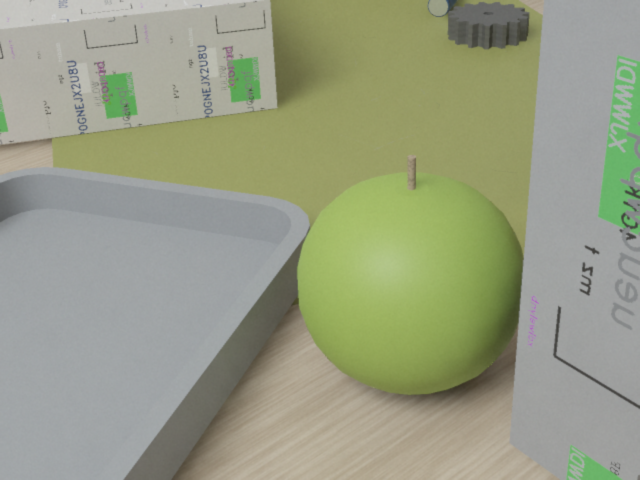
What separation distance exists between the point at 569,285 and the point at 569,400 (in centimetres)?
3.4

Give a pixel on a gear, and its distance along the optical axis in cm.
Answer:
[488, 25], 56.0 cm

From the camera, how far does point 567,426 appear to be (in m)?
0.255

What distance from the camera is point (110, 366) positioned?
31.0cm

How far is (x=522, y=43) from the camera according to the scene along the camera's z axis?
22.58 inches

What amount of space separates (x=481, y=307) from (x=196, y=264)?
0.133m

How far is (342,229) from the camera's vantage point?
27.6 centimetres

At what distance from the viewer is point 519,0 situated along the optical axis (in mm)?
658

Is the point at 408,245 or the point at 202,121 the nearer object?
the point at 408,245

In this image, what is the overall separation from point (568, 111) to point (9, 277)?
0.228 metres

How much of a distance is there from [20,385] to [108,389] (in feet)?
0.095

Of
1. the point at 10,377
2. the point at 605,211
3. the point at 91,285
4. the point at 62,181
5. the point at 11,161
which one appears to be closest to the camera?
the point at 605,211

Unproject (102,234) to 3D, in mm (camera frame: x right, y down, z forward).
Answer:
(-87, -2, 386)

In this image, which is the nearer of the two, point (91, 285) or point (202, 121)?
point (91, 285)

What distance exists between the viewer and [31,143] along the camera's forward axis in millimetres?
481

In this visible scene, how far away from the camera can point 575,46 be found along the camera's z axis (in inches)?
8.29

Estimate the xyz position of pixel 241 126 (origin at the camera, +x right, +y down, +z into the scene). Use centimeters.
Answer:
(-3.9, -5.7, 48.2)

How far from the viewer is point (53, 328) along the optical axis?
330 mm
